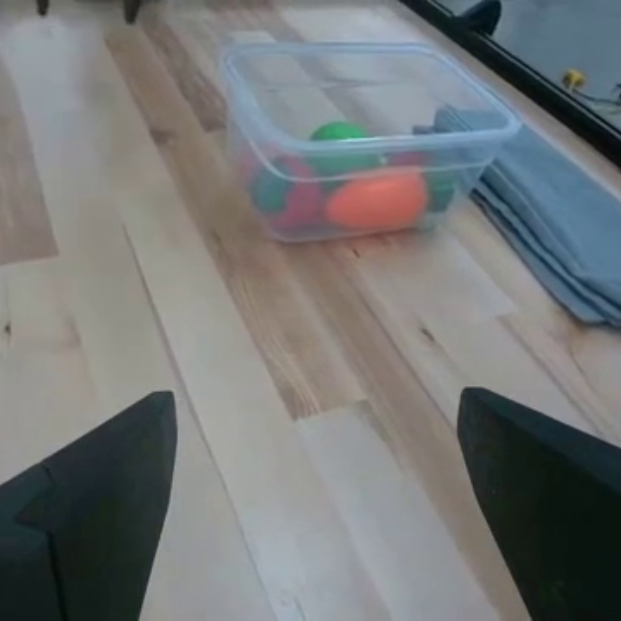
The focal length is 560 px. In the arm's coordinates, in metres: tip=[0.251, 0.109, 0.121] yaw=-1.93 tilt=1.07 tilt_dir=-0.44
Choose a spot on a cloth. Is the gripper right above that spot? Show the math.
Cloth: at (618, 275)
Spot straight below the gripper: (232, 601)
Gap right in the picture ≈ 0.251 m
Gap up in the picture ≈ 0.211 m
Picture right, in the arm's axes = (cos(yaw), sin(yaw)) = (cos(-1.93), sin(-1.93)) = (-0.352, -0.936)
Picture up, in the arm's axes = (-sin(yaw), cos(yaw)) = (0.936, -0.352)
Move = gap right * picture right + gap up * picture up = 0.251 * (-0.352, -0.936) + 0.211 * (0.936, -0.352) = (0.109, -0.309) m
Goal = tip + move = (0.251, 0.109) + (0.109, -0.309) = (0.360, -0.200) m
Distance to move = sqrt(0.109^2 + (-0.309)^2) = 0.328 m
Lined up (within 0.02 m)? 0.328 >= 0.02, so no
